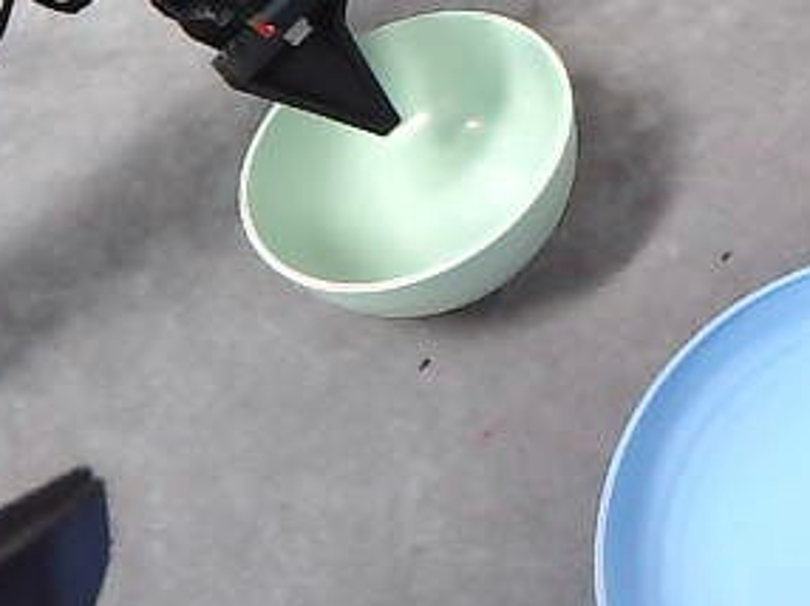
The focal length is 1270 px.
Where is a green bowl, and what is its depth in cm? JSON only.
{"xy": [417, 219], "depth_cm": 53.0}
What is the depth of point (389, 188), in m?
0.537
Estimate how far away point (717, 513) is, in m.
0.407
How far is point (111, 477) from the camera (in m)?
0.499
